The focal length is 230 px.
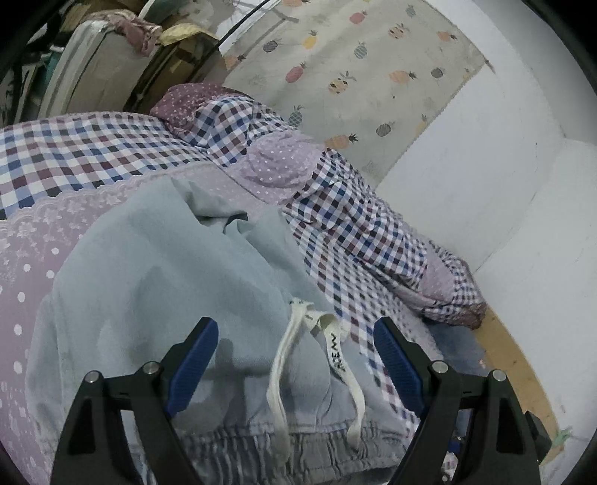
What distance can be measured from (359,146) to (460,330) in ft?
3.85

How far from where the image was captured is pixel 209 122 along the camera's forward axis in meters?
0.62

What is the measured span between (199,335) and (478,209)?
173.1 centimetres

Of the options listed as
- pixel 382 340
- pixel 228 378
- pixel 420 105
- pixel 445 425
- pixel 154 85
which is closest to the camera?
pixel 445 425

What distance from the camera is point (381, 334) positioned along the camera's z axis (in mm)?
100

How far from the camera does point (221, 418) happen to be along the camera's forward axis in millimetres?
110

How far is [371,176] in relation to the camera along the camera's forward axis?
3.945ft

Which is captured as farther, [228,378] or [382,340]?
[228,378]

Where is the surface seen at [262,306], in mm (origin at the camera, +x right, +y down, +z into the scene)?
(-21, 31, 151)

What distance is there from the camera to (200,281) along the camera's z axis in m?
0.14

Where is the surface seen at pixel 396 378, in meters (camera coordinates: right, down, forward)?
(0.042, 0.049, 0.079)

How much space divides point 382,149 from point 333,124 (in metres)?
0.31

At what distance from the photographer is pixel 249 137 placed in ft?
2.27

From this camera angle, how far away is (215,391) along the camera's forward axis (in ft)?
0.39

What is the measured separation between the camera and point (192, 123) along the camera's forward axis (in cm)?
60.0

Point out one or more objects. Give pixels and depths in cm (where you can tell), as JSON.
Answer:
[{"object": "dotted pillow", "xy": [276, 164], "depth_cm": 70.9}, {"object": "white drawstring", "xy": [274, 379], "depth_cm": 12.0}, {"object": "white wall", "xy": [485, 157]}]

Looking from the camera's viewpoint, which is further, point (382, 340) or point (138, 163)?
point (138, 163)

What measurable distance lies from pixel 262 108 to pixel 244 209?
609 millimetres
